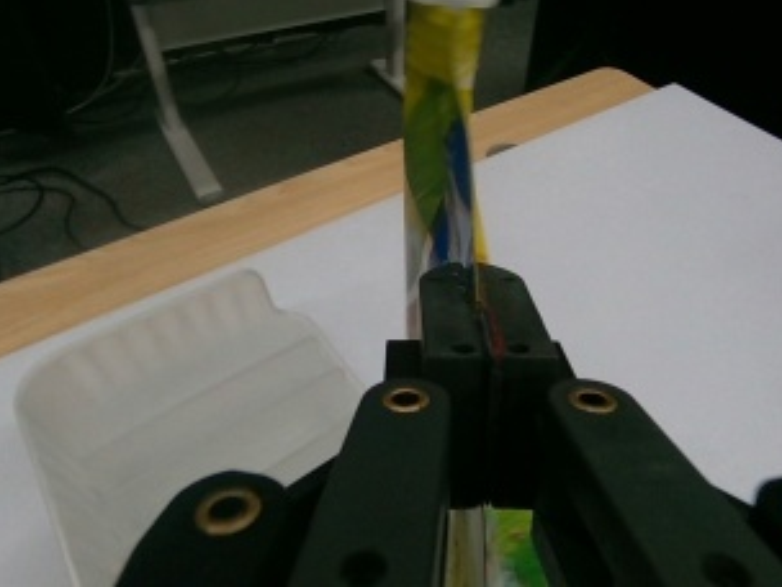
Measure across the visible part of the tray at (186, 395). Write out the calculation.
Real size ≈ 15.7 cm
Edge pixels: (43, 493), (320, 335)
Apparent size = √((320 − 43)² + (493 − 335)²) = 319 px
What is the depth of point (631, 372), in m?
0.374
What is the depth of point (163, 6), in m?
1.463
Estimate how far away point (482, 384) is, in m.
0.083
